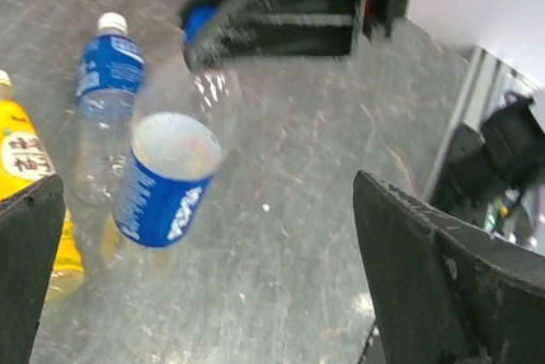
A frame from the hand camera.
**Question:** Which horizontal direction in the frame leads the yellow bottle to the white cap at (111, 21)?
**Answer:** right

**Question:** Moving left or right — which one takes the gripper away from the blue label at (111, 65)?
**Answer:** right

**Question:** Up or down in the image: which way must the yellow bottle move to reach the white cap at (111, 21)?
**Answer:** up

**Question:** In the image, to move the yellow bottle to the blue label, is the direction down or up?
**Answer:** up

